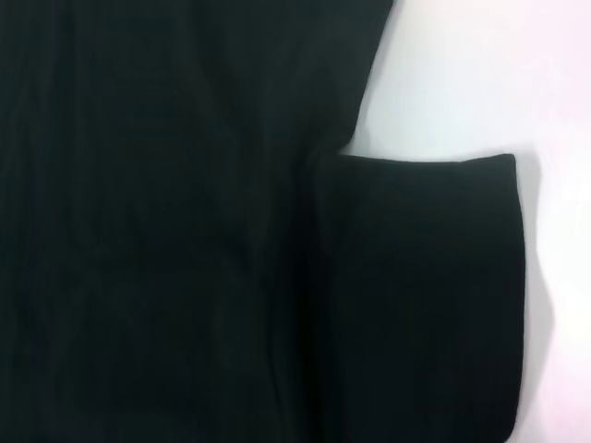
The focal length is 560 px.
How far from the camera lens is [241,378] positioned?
9.43 inches

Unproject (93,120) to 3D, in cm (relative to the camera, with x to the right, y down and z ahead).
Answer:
(-12.2, -6.0, 32.9)

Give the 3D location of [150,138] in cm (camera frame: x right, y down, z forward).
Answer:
(-8.2, -4.6, 30.4)

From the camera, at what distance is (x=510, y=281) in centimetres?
20.2

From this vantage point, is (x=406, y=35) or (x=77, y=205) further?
(x=77, y=205)

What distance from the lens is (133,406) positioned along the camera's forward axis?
0.260 meters

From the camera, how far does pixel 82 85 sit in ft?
1.124

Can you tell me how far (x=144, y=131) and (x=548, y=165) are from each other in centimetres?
20.5

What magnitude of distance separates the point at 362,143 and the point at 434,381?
0.344 feet

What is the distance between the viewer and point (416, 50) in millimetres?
250

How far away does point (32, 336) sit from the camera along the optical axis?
0.302 metres

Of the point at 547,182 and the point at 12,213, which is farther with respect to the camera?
the point at 12,213

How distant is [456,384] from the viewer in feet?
0.655

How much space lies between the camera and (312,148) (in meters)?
0.254

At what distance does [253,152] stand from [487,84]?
109 millimetres

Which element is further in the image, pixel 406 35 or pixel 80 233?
pixel 80 233

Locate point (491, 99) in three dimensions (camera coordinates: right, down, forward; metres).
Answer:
(0.077, -0.050, 0.228)

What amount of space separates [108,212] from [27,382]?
98mm

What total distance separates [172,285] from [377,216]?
0.349ft

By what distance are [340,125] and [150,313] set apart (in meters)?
0.127

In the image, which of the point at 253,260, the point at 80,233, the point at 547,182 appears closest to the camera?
the point at 547,182

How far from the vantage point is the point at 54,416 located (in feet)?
0.918

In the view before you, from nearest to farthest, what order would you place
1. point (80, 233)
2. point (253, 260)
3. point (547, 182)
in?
1. point (547, 182)
2. point (253, 260)
3. point (80, 233)
